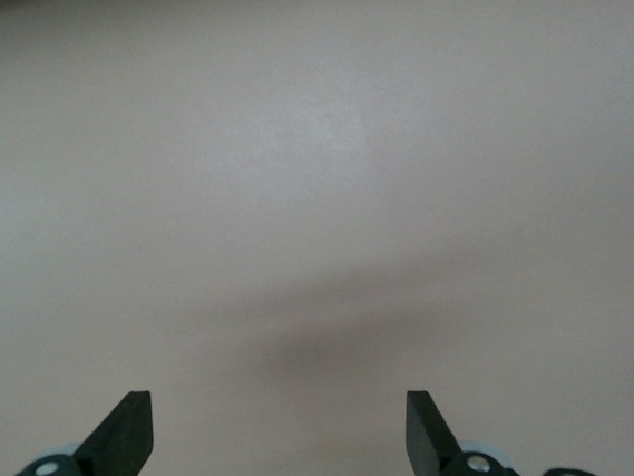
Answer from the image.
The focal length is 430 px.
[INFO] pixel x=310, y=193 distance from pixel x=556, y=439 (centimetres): 45
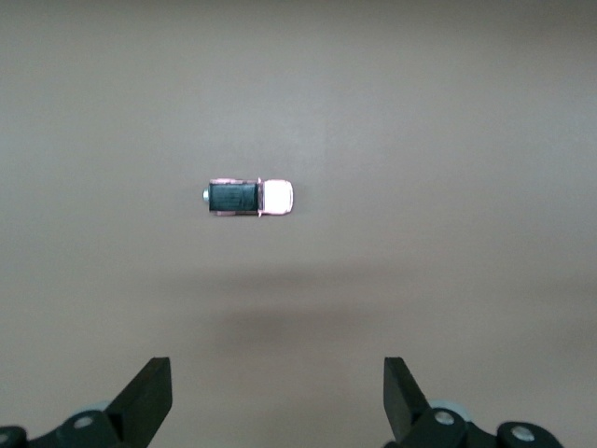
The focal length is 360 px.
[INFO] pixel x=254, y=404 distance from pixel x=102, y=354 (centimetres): 26
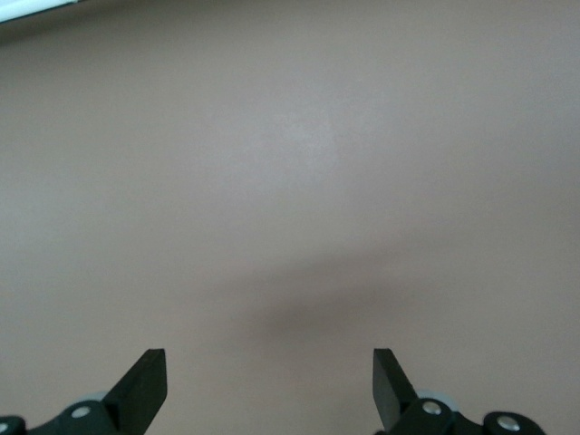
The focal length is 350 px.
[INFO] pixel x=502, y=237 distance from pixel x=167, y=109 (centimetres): 55
